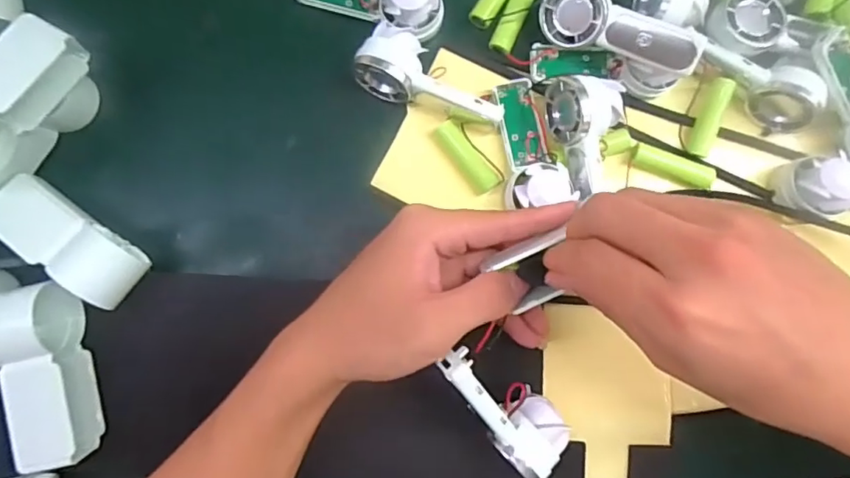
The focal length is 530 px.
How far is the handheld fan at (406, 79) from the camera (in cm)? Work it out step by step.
Edge pixels: (377, 24), (497, 123)
Physical size ≈ 9.4 cm
Size in pixels = √((497 - 377)² + (123 - 24)²) = 156 px
Distance = focal length × physical size / size in pixels = 530 × 9.4 / 156 = 31.9 cm
